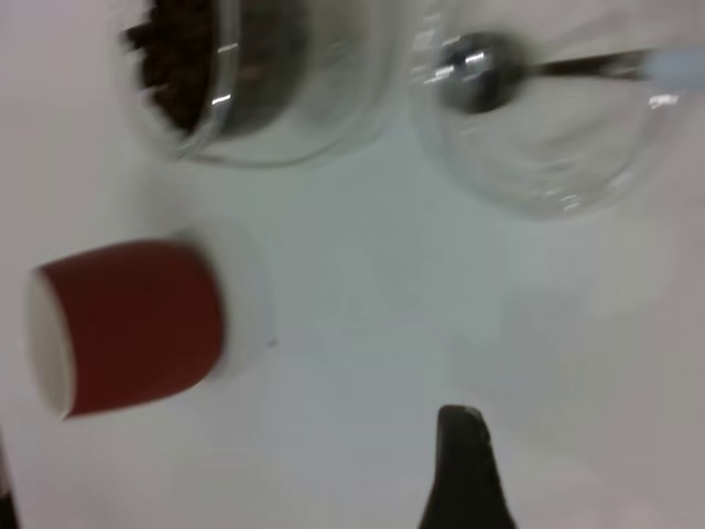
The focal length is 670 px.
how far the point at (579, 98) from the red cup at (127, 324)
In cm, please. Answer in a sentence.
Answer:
distance from the point at (579, 98) to the red cup at (127, 324) is roughly 24.5 centimetres
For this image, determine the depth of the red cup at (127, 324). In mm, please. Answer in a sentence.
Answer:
In camera coordinates, the red cup at (127, 324) has a depth of 346 millimetres.
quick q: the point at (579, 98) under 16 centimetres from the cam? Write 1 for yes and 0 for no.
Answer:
0
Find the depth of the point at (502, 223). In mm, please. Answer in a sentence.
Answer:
The estimated depth of the point at (502, 223) from the camera is 236 millimetres.
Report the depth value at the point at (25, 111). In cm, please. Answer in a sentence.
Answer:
In camera coordinates, the point at (25, 111) has a depth of 57.9 centimetres.
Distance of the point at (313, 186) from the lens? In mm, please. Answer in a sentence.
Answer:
The estimated depth of the point at (313, 186) from the camera is 310 millimetres.
